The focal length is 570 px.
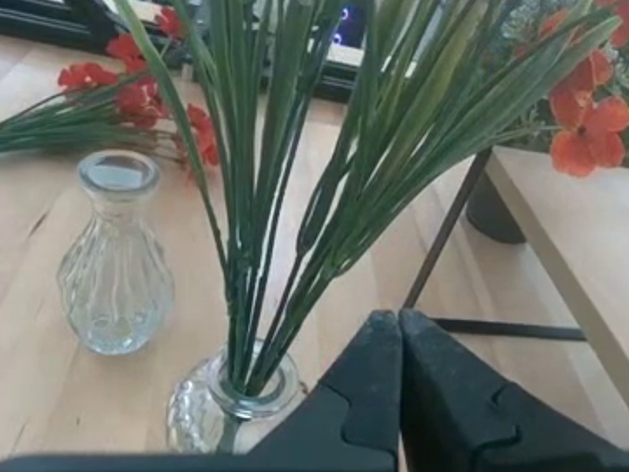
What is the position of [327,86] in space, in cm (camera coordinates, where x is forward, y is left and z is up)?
(63.8, -1.5, 16.7)

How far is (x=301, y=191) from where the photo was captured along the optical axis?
490mm

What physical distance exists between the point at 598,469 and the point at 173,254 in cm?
38.0

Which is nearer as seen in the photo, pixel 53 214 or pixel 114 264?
pixel 114 264

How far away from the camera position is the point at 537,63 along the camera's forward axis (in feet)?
0.561

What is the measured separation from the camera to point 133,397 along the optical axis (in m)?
0.307

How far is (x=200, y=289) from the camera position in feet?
1.244

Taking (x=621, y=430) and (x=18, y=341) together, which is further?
(x=621, y=430)

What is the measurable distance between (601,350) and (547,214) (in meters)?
0.076

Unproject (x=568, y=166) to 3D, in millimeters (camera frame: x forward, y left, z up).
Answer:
(240, -110, 30)

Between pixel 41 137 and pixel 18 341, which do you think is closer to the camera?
pixel 18 341

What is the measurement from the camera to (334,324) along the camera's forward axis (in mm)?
382

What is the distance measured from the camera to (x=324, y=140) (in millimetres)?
569

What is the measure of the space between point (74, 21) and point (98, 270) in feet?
1.332

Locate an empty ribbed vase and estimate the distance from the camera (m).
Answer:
(117, 259), 0.310 m

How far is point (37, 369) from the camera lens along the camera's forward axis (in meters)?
0.307

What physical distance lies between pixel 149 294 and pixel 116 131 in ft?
0.636

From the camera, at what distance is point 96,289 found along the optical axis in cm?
31.4
